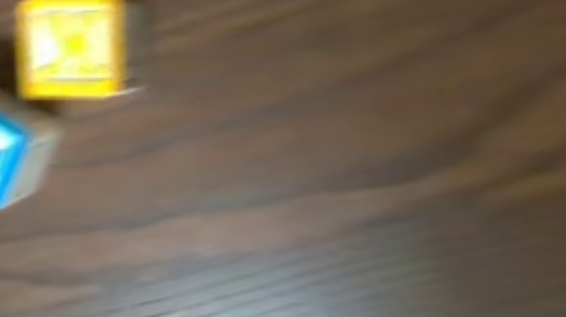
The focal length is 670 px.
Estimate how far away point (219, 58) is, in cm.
22.8
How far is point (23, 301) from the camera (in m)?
0.26
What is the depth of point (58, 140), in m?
0.24
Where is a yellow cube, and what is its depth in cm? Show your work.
Location: (70, 25)
Edges: (17, 47), (127, 47)
Size in the image = 127 − 17 = 110 px
Real size ≈ 3.5 cm
Distance = focal length × real size / size in the image = 670 × 3.5 / 110 = 21.3 cm
